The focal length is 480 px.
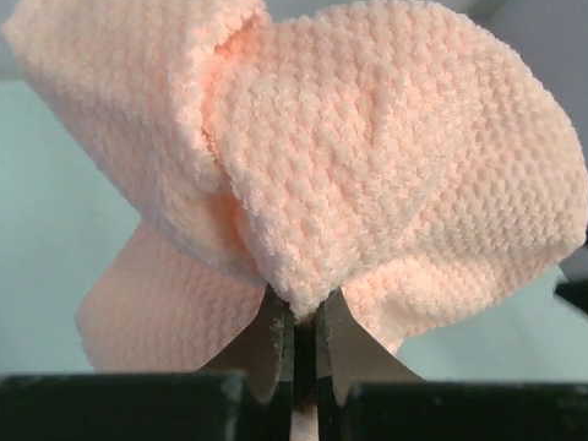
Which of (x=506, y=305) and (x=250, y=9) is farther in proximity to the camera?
(x=506, y=305)

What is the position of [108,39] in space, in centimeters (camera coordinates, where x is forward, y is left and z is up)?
(12.3, 4.7, 4.6)

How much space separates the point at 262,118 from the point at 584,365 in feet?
2.61

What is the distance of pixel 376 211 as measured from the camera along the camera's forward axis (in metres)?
0.12

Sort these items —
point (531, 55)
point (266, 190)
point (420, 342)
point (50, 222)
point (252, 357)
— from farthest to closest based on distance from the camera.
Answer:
point (531, 55) > point (420, 342) > point (50, 222) > point (266, 190) > point (252, 357)

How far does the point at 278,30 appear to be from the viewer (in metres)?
0.13

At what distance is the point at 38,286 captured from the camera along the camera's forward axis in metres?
0.47

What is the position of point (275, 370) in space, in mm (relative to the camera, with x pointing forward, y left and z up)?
(78, 3, -25)

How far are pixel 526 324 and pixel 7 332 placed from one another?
2.208 feet

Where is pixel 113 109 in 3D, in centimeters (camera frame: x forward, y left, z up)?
(12.3, 4.6, 2.9)

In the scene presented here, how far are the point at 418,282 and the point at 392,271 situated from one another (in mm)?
11

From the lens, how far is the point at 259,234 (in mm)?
114

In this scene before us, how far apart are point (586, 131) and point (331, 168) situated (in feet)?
2.75

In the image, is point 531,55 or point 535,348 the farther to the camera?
point 531,55

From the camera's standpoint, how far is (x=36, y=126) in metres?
0.55

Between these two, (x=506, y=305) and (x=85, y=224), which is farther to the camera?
(x=506, y=305)

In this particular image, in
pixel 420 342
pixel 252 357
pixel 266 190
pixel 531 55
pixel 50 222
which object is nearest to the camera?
pixel 252 357

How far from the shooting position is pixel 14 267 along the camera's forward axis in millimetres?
474

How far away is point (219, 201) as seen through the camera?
0.410ft

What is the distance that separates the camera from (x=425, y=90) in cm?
12.0

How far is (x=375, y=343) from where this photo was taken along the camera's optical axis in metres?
0.09

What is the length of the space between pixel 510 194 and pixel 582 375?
72.1 cm

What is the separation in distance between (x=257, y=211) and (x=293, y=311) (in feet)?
0.08
